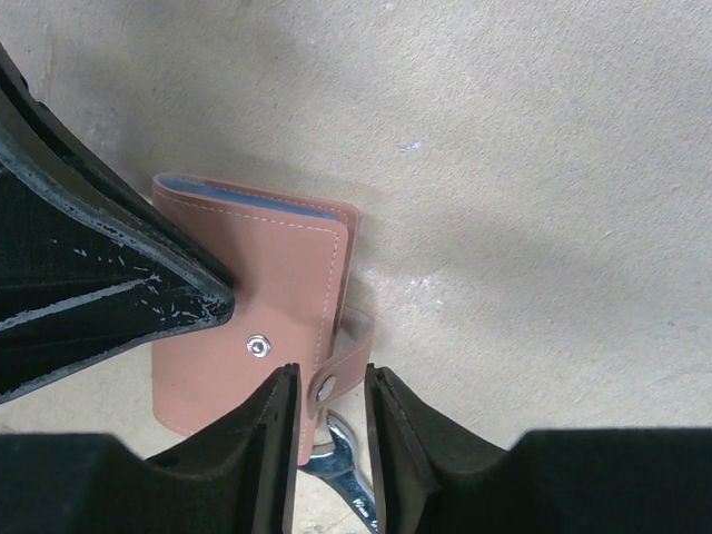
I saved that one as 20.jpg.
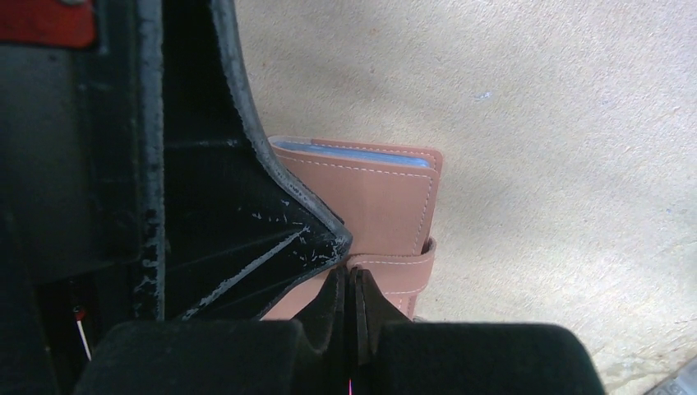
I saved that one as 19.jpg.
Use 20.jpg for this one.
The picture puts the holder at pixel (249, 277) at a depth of 17 centimetres.
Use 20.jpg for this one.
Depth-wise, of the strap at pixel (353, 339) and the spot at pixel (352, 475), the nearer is the strap at pixel (353, 339).
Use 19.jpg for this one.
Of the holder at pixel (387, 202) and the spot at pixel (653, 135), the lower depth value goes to the holder at pixel (387, 202).
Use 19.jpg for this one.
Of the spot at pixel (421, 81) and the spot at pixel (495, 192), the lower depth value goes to the spot at pixel (421, 81).
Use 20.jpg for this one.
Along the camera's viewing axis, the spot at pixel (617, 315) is 18 centimetres out.
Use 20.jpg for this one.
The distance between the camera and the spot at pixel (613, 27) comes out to 15 centimetres.
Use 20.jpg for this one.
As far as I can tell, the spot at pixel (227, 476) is 6 centimetres from the camera.
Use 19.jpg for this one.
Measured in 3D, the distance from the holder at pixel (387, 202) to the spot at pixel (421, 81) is 5 centimetres.
